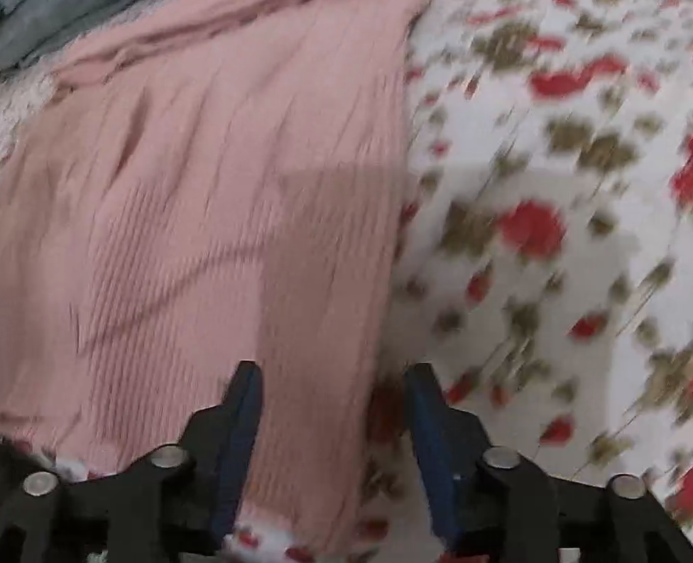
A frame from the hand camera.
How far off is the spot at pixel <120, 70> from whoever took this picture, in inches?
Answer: 11.7 inches
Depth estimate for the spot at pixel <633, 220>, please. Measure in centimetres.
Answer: 11.0 centimetres
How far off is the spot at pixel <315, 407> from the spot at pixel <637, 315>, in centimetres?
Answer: 9.9 centimetres
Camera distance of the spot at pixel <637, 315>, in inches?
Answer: 4.2 inches
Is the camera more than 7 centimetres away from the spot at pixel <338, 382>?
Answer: yep
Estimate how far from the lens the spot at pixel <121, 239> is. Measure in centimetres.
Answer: 16.5 centimetres
